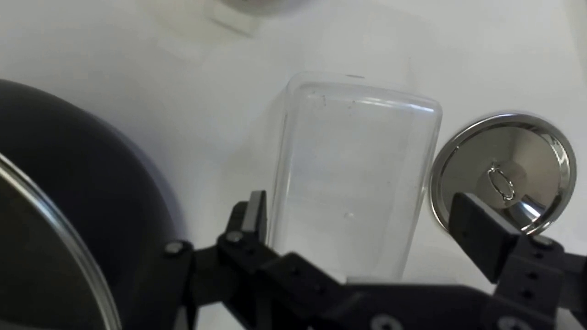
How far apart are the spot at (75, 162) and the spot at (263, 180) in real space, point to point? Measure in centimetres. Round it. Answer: 12 centimetres.
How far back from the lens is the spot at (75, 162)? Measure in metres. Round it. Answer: 0.17 metres.
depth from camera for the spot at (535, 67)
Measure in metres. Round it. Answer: 0.22 metres.
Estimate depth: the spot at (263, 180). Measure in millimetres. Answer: 249 millimetres.
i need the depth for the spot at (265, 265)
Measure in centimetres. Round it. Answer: 10 centimetres.
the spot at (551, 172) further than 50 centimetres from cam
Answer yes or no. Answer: No.
